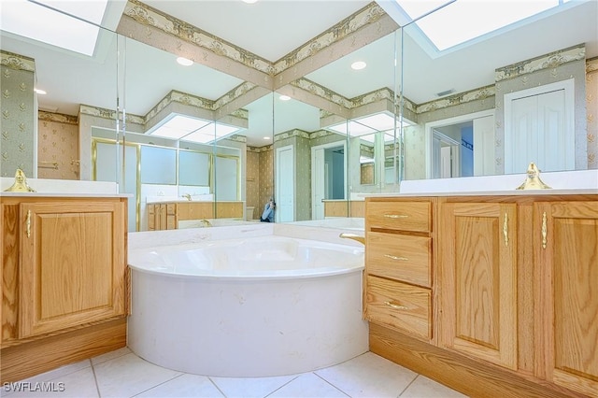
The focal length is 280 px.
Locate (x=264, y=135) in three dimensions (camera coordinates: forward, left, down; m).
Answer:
(3.03, 0.37, -0.70)

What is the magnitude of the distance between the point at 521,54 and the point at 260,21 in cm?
188

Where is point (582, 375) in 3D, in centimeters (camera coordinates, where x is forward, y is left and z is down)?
(94, -96, 60)

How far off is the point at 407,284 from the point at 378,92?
1552mm

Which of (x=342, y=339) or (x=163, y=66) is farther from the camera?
(x=163, y=66)

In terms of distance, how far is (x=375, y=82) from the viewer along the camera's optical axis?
7.43ft

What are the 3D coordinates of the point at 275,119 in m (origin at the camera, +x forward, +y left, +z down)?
(3.02, 0.26, -0.87)

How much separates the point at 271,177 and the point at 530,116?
221cm

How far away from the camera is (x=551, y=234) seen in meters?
1.00

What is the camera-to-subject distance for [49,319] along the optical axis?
1.33 meters

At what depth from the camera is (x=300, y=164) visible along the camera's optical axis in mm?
2975

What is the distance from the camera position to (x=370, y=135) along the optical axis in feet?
7.67

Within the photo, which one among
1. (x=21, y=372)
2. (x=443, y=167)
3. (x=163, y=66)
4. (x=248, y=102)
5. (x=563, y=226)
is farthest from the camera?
(x=248, y=102)

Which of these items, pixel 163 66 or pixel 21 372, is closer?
pixel 21 372

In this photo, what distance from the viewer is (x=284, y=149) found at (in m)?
3.02

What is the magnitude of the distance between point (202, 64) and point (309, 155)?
1305mm

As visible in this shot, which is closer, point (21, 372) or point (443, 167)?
point (21, 372)

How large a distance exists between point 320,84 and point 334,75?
0.18 m

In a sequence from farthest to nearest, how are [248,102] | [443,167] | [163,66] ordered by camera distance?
[248,102] > [163,66] > [443,167]

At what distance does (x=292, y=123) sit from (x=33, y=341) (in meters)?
2.52

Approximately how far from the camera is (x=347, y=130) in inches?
101

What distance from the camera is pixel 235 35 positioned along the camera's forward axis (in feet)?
8.30

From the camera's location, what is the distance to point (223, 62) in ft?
8.67
